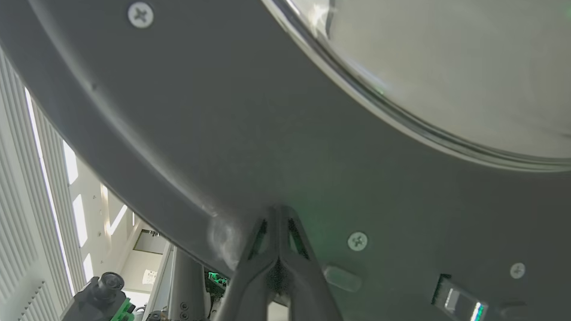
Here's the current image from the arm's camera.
Question: depth from camera for pixel (x=126, y=53)
a: 20 centimeters b: 11 centimeters
Answer: b: 11 centimeters

Question: Depth of pixel (x=47, y=72) from the viewer?
a: 5 centimeters b: 10 centimeters
Answer: b: 10 centimeters

Question: What's the z-distance of pixel (x=167, y=41) from the camera?
a: 11 centimeters b: 16 centimeters c: 23 centimeters
Answer: a: 11 centimeters

Question: Give me the depth of pixel (x=215, y=21).
a: 11 centimeters b: 6 centimeters
Answer: a: 11 centimeters

